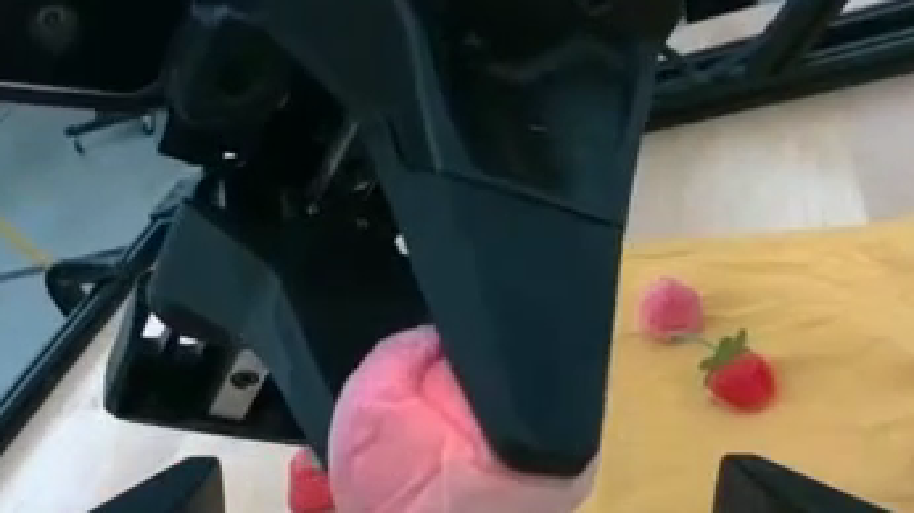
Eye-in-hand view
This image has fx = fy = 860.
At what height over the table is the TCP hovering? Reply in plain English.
I'd estimate 19.3 cm.
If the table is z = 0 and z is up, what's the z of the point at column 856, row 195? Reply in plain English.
It's 0.0 cm up.
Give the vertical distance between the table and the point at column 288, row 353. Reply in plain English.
It's 20.4 cm up.
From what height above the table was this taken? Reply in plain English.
The camera is at 27.1 cm.
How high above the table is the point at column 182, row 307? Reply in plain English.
Its height is 20.7 cm.
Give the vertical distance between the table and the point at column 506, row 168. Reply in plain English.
It's 22.4 cm up.
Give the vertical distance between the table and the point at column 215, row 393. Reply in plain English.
It's 17.1 cm up.
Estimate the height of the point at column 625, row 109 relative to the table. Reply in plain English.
Its height is 21.8 cm.
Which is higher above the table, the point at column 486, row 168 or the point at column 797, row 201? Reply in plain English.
The point at column 486, row 168 is higher.
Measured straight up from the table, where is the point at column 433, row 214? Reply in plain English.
It's 22.6 cm up.
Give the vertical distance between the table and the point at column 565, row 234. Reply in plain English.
It's 21.6 cm up.
